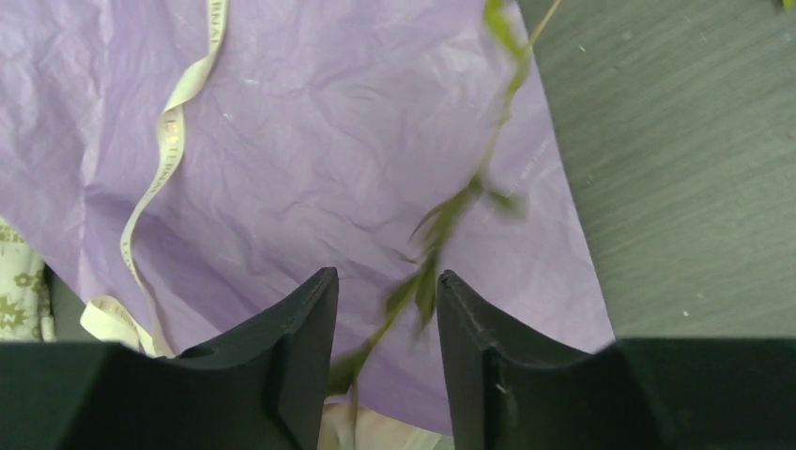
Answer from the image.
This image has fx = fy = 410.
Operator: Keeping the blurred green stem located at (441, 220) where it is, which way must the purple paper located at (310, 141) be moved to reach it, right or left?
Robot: right
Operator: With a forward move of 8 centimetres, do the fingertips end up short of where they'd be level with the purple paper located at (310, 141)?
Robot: yes
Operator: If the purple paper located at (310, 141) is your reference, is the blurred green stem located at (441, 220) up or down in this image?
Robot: down
